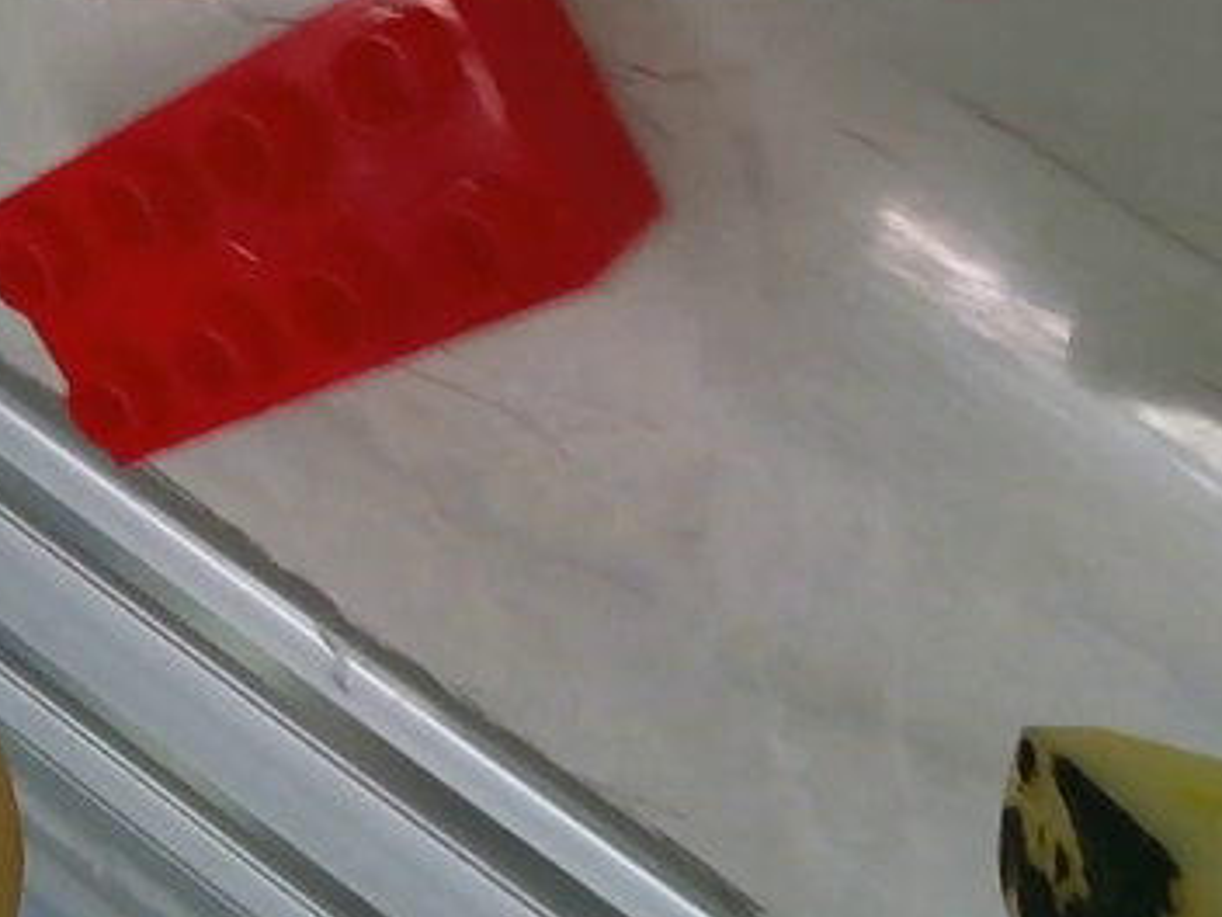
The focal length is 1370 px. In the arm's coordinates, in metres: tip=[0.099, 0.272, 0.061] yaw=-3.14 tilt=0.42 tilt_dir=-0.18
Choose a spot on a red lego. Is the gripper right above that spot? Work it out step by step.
Red lego: at (418, 168)
Going straight down, the gripper lands at: (713, 453)
Offset right in the image ≈ -0.022 m
Offset up in the image ≈ 0.033 m
Image right, in the arm's axes = (cos(yaw), sin(yaw)) = (cos(-3.14), sin(-3.14)) = (-1.000, -0.002)
Image up, in the arm's axes = (-sin(yaw), cos(yaw)) = (0.002, -1.000)
Move = offset right * image right + offset up * image up = -0.022 * (-1.000, -0.002) + 0.033 * (0.002, -1.000) = (0.022, -0.033) m
Target = tip + move = (0.099, 0.272) + (0.022, -0.033) = (0.121, 0.239) m
Length of the move = sqrt(0.022^2 + (-0.033)^2) = 0.040 m
Lined up (within 0.02 m)? 0.040 >= 0.02, so no
